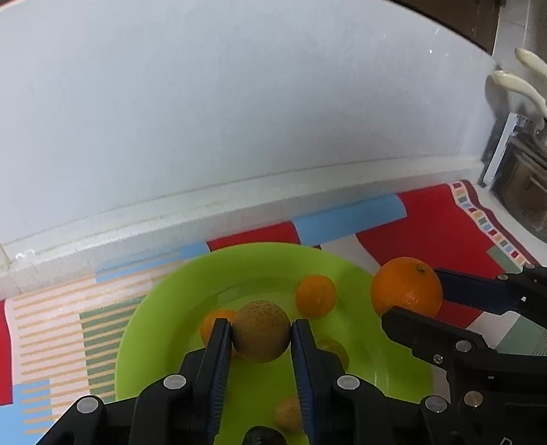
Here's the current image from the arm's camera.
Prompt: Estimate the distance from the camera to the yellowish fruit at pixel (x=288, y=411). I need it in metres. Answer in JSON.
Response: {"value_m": 0.140}

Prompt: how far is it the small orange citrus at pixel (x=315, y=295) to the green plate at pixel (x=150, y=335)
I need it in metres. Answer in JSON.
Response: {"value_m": 0.121}

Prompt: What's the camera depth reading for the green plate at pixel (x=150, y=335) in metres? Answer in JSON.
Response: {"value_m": 0.178}

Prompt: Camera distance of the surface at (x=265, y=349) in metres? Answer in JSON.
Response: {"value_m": 0.105}

